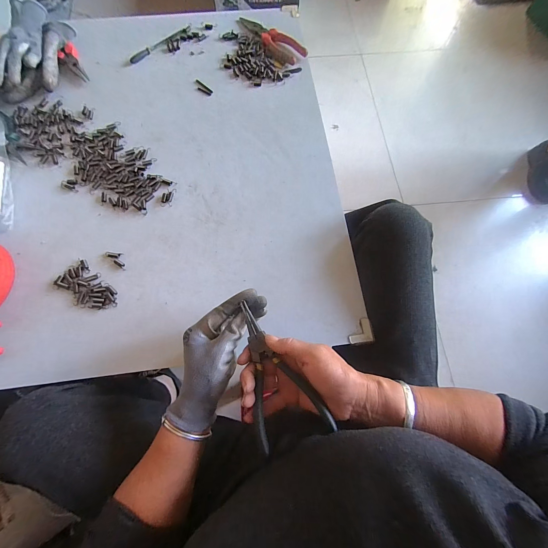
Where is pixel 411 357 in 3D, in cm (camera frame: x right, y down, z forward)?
(20.1, 12.2, 39.6)

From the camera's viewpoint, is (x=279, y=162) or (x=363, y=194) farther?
(x=363, y=194)

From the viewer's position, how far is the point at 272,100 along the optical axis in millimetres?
555

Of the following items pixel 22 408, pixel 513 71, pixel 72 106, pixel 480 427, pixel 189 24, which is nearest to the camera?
pixel 480 427

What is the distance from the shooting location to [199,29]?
1.960ft

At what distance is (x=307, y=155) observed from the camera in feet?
1.70

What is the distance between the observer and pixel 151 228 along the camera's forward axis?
46.5cm

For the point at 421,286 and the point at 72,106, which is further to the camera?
the point at 72,106

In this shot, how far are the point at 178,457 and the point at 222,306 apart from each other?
174mm

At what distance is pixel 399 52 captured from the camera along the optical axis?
45.61 inches

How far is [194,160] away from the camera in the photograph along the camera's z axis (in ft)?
1.67

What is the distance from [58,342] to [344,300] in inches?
17.51

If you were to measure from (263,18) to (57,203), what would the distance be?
60.3cm

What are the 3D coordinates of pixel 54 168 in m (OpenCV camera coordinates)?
(-0.398, -0.191, 0.490)

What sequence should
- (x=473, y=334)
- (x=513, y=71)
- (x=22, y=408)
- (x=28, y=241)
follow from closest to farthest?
(x=22, y=408), (x=28, y=241), (x=473, y=334), (x=513, y=71)

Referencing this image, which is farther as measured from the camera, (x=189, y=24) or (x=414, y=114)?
(x=414, y=114)

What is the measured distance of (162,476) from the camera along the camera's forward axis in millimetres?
293

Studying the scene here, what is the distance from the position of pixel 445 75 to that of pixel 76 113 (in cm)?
136.2

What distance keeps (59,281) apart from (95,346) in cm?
12.4

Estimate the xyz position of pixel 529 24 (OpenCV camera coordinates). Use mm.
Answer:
(1114, -1091, 1178)

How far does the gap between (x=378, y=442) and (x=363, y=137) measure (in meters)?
1.10

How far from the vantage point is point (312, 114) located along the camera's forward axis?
54.5 centimetres

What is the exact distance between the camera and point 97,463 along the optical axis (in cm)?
33.3
